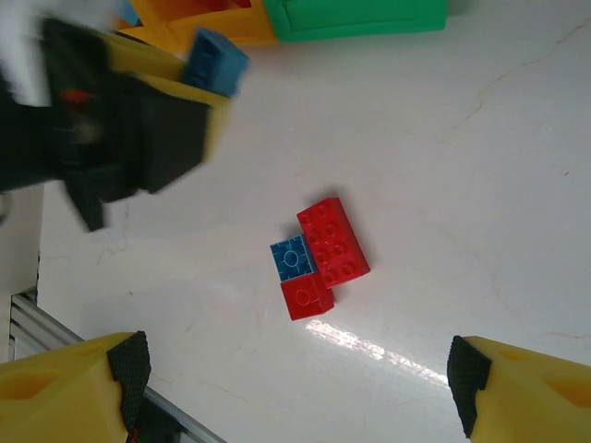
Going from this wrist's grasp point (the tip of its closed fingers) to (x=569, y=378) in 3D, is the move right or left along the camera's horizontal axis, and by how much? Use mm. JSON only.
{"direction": "right", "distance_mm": 52}

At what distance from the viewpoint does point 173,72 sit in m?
0.217

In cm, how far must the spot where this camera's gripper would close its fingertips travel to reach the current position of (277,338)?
24.7

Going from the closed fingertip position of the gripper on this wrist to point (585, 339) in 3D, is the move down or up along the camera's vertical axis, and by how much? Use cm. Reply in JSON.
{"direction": "down", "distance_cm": 3.6}

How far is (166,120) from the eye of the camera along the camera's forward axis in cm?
16.5

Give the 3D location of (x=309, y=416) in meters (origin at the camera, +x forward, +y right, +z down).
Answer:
(0.316, 0.014, 0.171)

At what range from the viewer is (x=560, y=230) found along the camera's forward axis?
0.217m

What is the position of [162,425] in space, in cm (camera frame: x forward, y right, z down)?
(40.5, -14.8, 23.0)

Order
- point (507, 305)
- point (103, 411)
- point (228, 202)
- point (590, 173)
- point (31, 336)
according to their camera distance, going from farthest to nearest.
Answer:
point (31, 336)
point (228, 202)
point (507, 305)
point (590, 173)
point (103, 411)

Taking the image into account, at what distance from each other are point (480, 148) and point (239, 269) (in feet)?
0.743

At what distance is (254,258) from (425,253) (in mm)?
153

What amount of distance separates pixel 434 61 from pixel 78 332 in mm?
543

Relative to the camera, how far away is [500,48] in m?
0.228

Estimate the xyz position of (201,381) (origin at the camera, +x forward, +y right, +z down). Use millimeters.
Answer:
(383, -98, 170)

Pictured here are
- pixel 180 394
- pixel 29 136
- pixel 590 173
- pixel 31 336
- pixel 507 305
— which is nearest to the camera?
pixel 29 136

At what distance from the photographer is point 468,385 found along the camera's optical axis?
0.084 m

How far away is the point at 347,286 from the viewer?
291mm

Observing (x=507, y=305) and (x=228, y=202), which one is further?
(x=228, y=202)

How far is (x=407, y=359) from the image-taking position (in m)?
0.269

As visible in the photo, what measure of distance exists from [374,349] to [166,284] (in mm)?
238

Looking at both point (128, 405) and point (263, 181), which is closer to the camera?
point (128, 405)

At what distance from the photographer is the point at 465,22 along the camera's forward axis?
0.237 m

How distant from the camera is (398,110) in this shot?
262 mm

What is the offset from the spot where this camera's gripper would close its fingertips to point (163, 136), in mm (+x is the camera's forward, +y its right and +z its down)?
(76, -62, -74)

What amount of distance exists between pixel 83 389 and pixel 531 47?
276mm

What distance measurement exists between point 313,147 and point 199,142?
13.0cm
